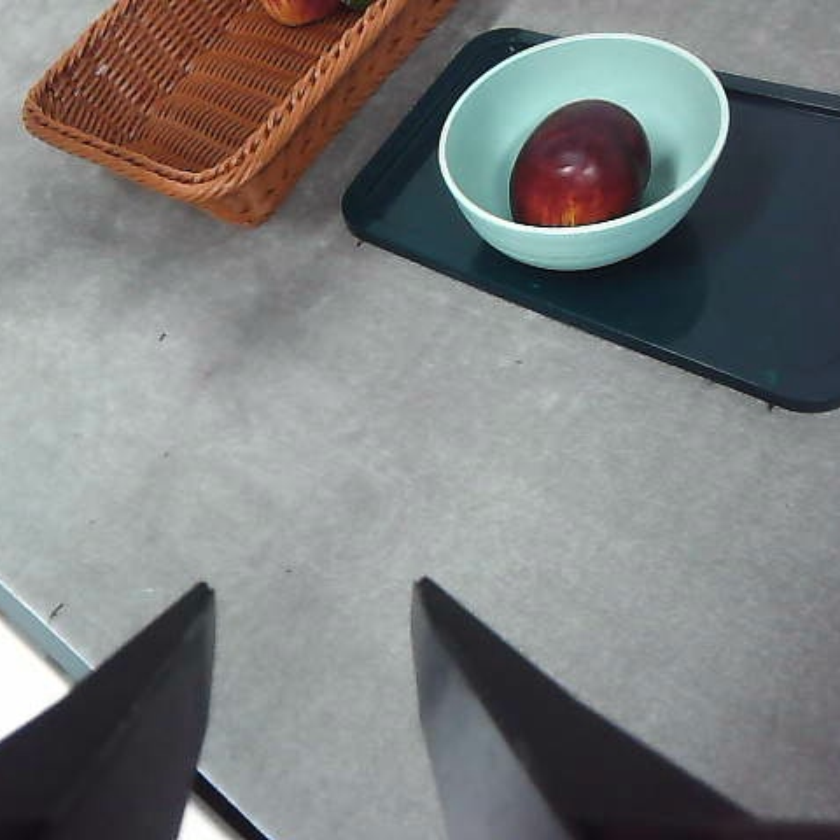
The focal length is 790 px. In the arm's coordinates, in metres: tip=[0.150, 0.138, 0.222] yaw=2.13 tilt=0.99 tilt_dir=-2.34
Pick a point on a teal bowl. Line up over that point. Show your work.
Teal bowl: at (643, 74)
Going straight down, the gripper lands at: (505, 793)
Error right in the picture ≈ 0.109 m
Error up in the picture ≈ 0.295 m
Picture right, in the arm's axes = (cos(yaw), sin(yaw)) = (cos(2.13), sin(2.13)) = (-0.531, 0.848)
Picture up, in the arm's axes = (-sin(yaw), cos(yaw)) = (-0.848, -0.531)
Move = error right · picture right + error up · picture up = 0.109 · (-0.531, 0.848) + 0.295 · (-0.848, -0.531) = (-0.308, -0.064) m
New position = tip + move = (0.150, 0.138) + (-0.308, -0.064) = (-0.158, 0.074) m
Length of the move = √((-0.308)² + (-0.064)²) = 0.315 m
Lined up before moving (within 0.02 m)? 0.315 ≥ 0.02, so no
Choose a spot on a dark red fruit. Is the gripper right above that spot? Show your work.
Dark red fruit: at (581, 170)
Going straight down, the gripper lands at: (505, 793)
Error right in the picture ≈ 0.071 m
Error up in the picture ≈ 0.234 m
Picture right, in the arm's axes = (cos(yaw), sin(yaw)) = (cos(2.13), sin(2.13)) = (-0.531, 0.848)
Picture up, in the arm's axes = (-sin(yaw), cos(yaw)) = (-0.848, -0.531)
Move = error right · picture right + error up · picture up = 0.071 · (-0.531, 0.848) + 0.234 · (-0.848, -0.531) = (-0.236, -0.064) m
New position = tip + move = (0.150, 0.138) + (-0.236, -0.064) = (-0.086, 0.074) m
Length of the move = √((-0.236)² + (-0.064)²) = 0.245 m
Lined up (within 0.02 m)? 0.245 ≥ 0.02, so no
